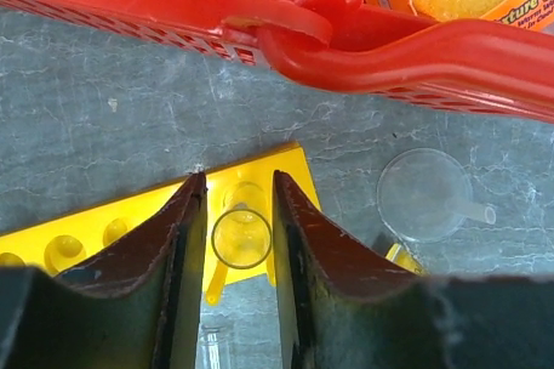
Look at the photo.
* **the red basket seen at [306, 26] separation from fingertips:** 8 cm
